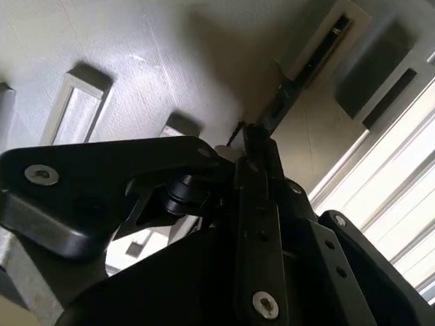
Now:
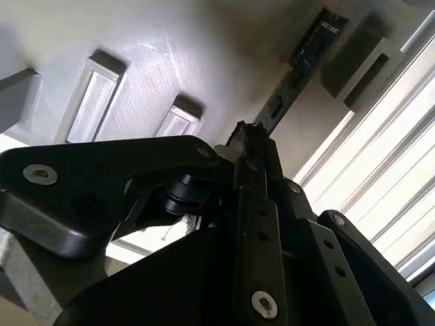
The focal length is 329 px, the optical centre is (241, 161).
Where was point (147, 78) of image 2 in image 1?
[136, 94]
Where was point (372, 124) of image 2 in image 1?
[391, 142]
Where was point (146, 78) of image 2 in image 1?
[135, 94]
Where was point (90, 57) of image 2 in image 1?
[70, 72]
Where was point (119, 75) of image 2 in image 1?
[104, 92]
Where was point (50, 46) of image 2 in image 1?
[25, 58]
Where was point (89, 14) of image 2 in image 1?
[68, 21]
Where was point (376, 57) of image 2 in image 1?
[402, 72]
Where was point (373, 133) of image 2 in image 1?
[391, 152]
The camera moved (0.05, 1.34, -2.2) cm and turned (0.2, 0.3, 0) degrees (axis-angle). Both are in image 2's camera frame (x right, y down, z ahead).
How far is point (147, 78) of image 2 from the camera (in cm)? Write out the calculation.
Match in image 1: (136, 94)
Lens distortion: small
With the camera's turn undone = (136, 94) rotated by (-0.2, -0.3, 0) degrees = (134, 95)
Parallax in y = 95 - 78 = 17 px
Pixels from centre = 95 - 161 = -66 px
Depth = (focal length * move down - pixels from centre * move ahead) / parallax = (329 * 1.34 - (-66) * (-2.2)) / 17 = (440.86 - 145.2) / 17 = 295.66 / 17 = 17.4 cm
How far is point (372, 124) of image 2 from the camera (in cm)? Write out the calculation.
Match in image 1: (391, 142)
Lens distortion: small
With the camera's turn undone = (391, 142) rotated by (-0.2, -0.3, 0) degrees = (389, 143)
Parallax in y = 143 - 124 = 19 px
Pixels from centre = 143 - 161 = -18 px
Depth = (focal length * move down - pixels from centre * move ahead) / parallax = (329 * 1.34 - (-18) * (-2.2)) / 19 = (440.86 - 39.6) / 19 = 401.26 / 19 = 21.1 cm
